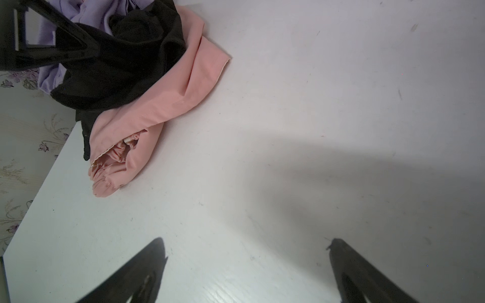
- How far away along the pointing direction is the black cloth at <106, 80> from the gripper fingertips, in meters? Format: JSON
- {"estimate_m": 0.174}
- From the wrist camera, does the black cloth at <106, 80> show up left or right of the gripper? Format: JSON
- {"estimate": "left"}
